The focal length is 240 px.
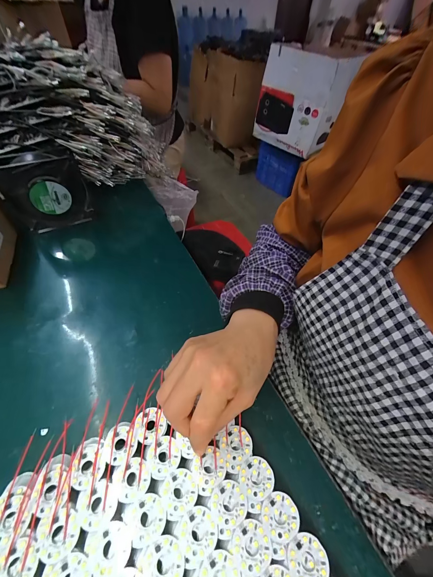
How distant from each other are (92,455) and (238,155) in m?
2.191

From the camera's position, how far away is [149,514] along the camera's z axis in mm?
201

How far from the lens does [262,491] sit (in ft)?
0.694

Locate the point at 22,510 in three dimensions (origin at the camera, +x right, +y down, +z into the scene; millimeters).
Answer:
(-163, 187, 201)

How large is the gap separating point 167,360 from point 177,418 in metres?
0.107

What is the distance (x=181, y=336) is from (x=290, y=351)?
16.0 centimetres

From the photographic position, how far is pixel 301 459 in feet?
0.802

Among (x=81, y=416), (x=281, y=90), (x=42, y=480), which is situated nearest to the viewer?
(x=42, y=480)

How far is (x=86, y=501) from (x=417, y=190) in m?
0.361

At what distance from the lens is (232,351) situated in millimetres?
208

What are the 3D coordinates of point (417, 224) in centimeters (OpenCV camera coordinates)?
(14.5, -4.6, 17.3)

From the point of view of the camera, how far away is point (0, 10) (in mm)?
1054

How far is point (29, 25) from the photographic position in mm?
1100

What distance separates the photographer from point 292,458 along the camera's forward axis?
244mm

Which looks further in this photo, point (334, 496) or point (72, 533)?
point (334, 496)

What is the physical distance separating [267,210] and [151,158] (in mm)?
1435

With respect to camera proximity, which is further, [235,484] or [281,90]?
[281,90]

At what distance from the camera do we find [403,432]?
0.617 feet

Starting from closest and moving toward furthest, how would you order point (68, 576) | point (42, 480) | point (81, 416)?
point (68, 576) → point (42, 480) → point (81, 416)

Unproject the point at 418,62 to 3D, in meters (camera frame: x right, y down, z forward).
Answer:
(0.148, -0.166, 0.175)

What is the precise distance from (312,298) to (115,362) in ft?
0.799

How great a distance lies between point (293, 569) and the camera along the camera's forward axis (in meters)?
0.184
